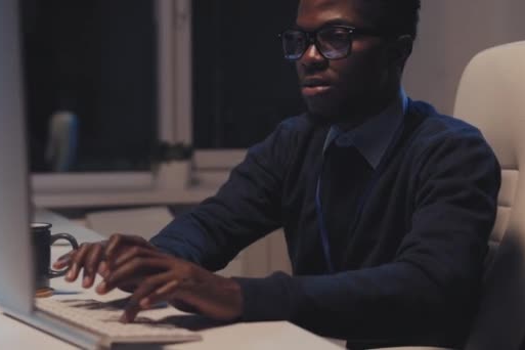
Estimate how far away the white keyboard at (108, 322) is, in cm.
87.5
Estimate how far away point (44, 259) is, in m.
1.113
